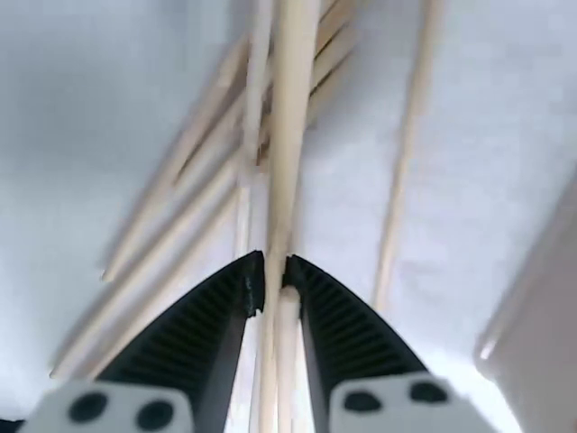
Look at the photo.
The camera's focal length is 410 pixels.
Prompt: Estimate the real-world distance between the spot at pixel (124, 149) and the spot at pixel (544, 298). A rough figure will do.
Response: 16 centimetres

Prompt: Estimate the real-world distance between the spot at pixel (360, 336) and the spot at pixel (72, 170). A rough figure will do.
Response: 11 centimetres

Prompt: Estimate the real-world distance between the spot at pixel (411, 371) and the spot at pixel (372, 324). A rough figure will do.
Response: 2 centimetres

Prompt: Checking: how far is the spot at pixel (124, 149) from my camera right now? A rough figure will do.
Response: 14 centimetres

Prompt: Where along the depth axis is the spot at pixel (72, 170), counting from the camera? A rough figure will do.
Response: 14 centimetres

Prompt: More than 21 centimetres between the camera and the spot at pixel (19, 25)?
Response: no

